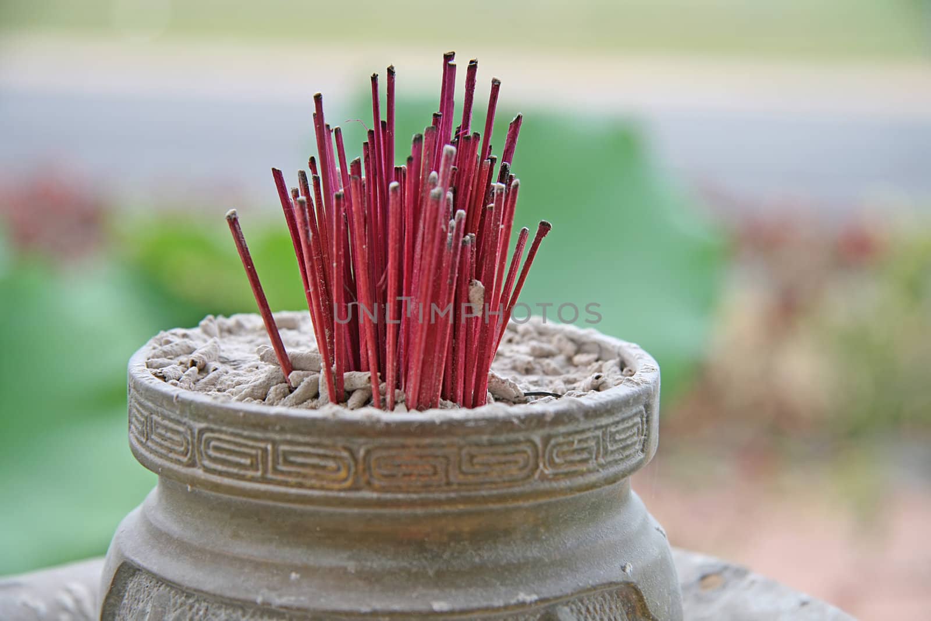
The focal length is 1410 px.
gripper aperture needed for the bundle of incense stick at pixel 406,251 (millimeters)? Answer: Approx. 105 millimeters.
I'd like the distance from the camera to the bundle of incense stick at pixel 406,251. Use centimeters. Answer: Approx. 48.8 centimeters.
